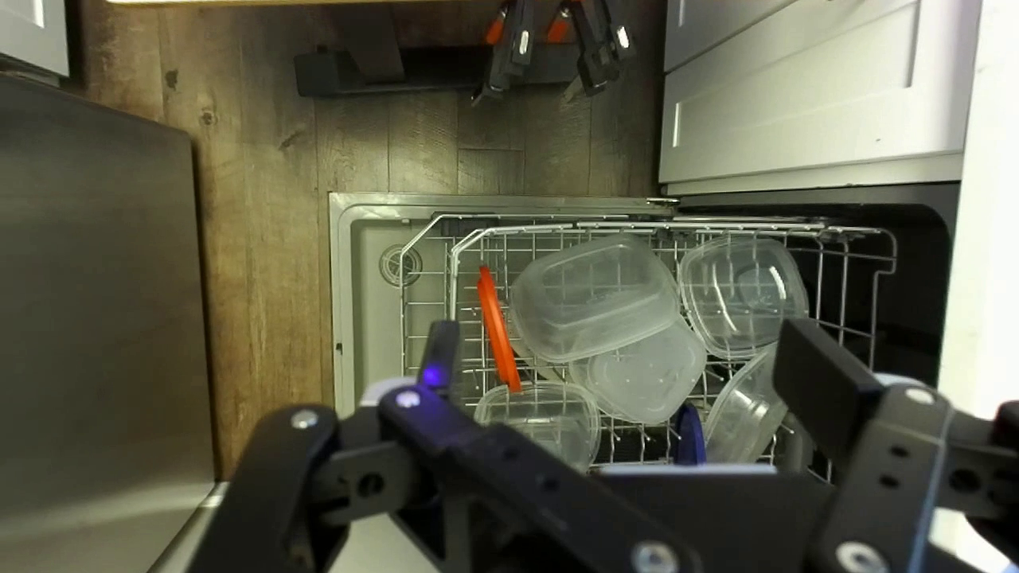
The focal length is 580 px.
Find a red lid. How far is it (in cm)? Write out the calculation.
Position in the image: (497, 329)
Endpoints: (480, 269), (513, 392)
Apparent size = √((513 − 480)² + (392 − 269)²) = 127 px
Actual size ≈ 14.6 cm
Distance = focal length × actual size / apparent size = 580 × 14.6 / 127 = 66.7 cm
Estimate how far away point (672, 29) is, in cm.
117.9
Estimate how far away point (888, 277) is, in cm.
70.9
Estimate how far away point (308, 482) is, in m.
0.094
